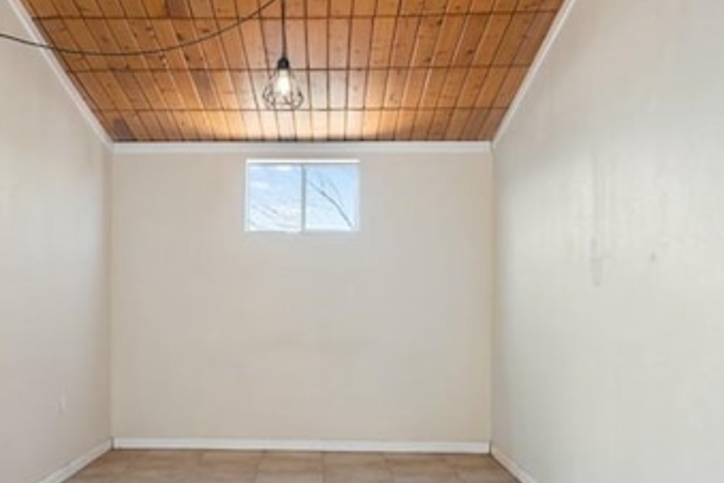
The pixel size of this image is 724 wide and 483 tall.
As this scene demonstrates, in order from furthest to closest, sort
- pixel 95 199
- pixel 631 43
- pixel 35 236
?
pixel 95 199, pixel 35 236, pixel 631 43

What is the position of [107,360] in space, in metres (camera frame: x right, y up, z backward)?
(-2.02, -0.94, -5.14)

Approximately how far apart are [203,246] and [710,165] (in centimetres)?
385

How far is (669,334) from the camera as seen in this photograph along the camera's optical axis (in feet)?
8.56

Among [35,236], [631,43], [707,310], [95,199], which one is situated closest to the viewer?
[707,310]

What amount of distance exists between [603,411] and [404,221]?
8.63 ft

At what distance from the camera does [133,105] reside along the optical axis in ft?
15.7

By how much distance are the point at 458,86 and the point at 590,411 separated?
235 cm

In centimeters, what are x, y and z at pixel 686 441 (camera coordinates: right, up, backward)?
(112, -70, -243)

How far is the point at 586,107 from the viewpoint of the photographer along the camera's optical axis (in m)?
3.59

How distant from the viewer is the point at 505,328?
5.00m

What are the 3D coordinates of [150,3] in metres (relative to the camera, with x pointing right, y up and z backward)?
(-1.15, 1.27, -3.69)

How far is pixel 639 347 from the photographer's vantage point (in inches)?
112

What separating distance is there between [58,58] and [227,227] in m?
1.80

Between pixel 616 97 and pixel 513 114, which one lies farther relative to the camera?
pixel 513 114

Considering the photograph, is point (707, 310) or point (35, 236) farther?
point (35, 236)

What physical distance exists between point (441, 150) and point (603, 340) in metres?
2.68

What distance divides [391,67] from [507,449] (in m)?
2.75

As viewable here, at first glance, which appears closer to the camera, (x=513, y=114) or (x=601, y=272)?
(x=601, y=272)

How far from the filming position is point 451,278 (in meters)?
5.49

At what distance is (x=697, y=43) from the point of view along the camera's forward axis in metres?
2.53

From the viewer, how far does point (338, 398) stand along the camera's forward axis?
17.6 ft

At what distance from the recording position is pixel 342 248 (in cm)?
548
